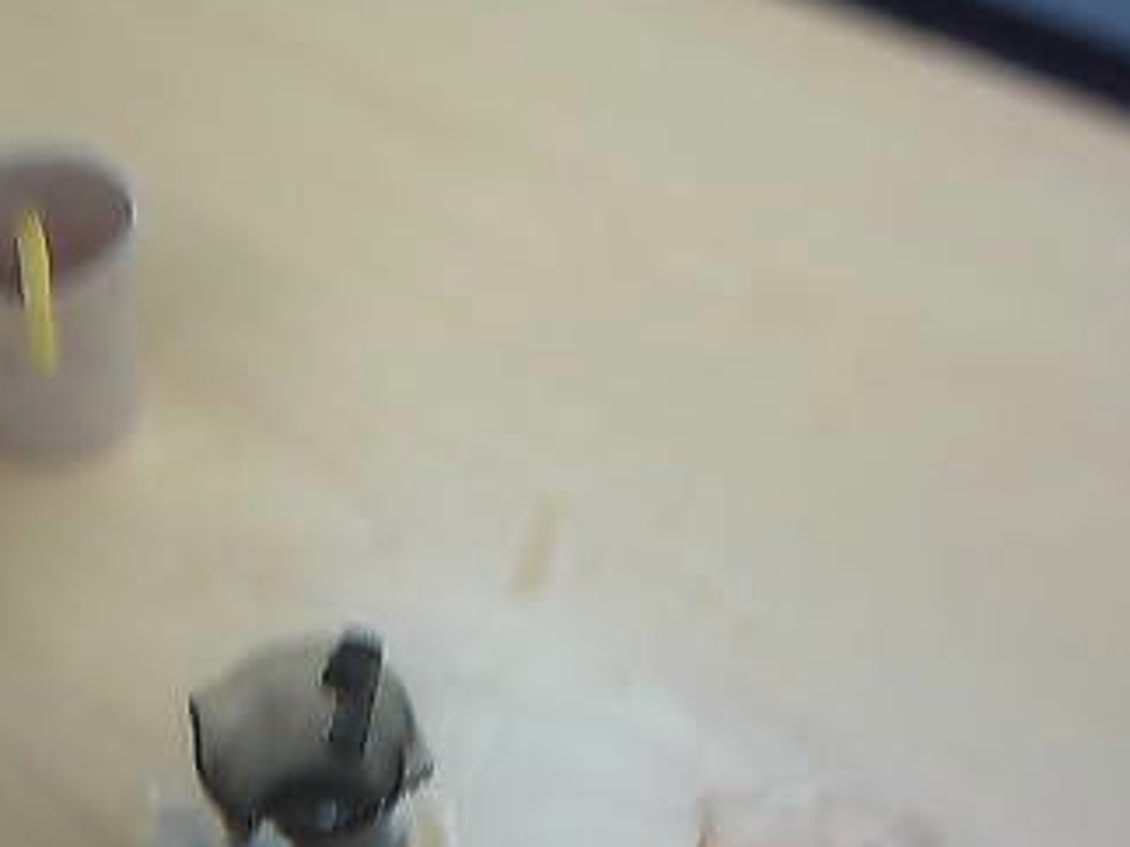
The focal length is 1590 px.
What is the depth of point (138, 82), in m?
0.730
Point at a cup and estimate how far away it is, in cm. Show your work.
Location: (61, 407)
Edge pixels: (22, 148), (29, 453)
Size in pixels = √((29 - 22)² + (453 - 148)²) = 305 px
Real size ≈ 10.7 cm
Distance from the camera = focal length × real size / size in pixels = 1590 × 10.7 / 305 = 55.8 cm
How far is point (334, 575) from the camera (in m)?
0.536
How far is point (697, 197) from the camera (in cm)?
66.8
